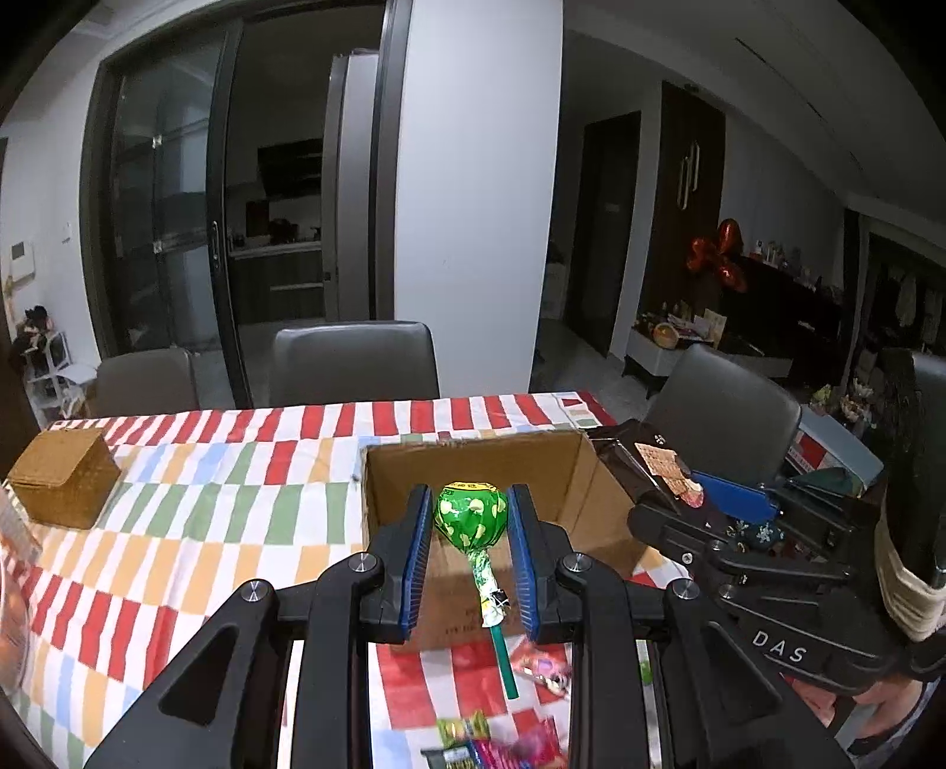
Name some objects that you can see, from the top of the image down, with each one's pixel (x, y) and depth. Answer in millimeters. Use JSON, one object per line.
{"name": "dark wooden door", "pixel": [692, 157], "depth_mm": 1712}
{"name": "dark wooden door", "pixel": [605, 204], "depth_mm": 2621}
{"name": "red foil balloon", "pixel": [730, 241], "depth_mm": 2020}
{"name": "red foil balloon", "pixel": [702, 250], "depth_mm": 2015}
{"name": "red foil balloon", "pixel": [731, 275], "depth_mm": 1946}
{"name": "black leather chair", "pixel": [337, 362], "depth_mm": 751}
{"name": "black leather chair", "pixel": [725, 420], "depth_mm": 689}
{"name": "small brown cardboard box", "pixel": [569, 487], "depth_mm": 409}
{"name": "wrapped candy", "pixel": [528, 661], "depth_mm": 278}

